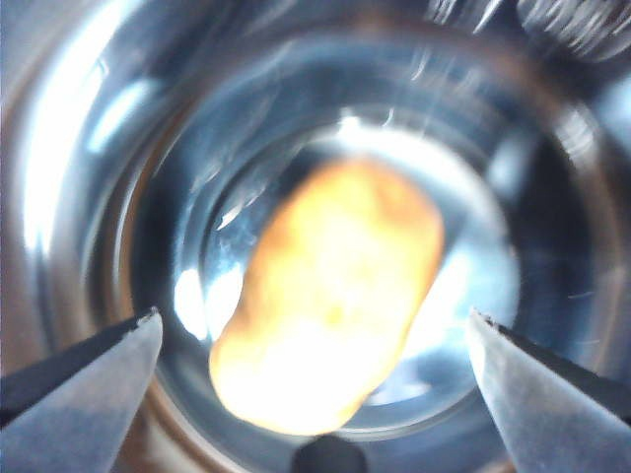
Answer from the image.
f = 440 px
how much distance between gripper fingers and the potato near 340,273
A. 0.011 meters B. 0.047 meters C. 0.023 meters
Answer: C.
